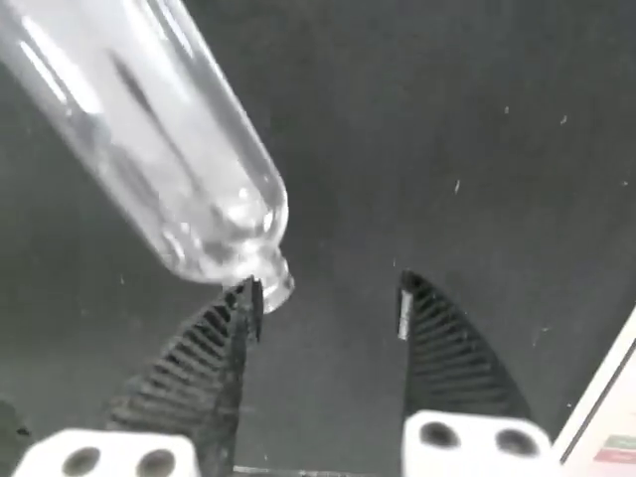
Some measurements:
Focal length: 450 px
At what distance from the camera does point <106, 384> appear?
It's roughly 190 mm from the lens.
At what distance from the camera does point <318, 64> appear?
It's roughly 130 mm from the lens.
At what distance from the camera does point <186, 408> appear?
It's roughly 87 mm from the lens.
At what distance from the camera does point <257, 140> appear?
It's roughly 141 mm from the lens.
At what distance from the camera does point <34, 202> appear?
It's roughly 153 mm from the lens.
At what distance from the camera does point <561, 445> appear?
It's roughly 194 mm from the lens.
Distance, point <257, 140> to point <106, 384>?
Roughly 125 mm.
